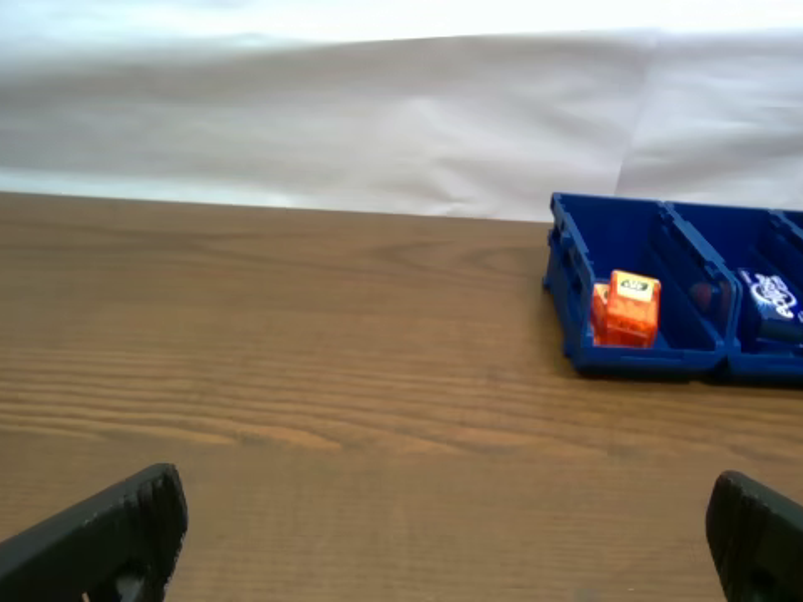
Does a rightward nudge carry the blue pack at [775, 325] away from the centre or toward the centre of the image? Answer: away from the centre
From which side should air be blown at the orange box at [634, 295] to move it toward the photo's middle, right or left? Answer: right
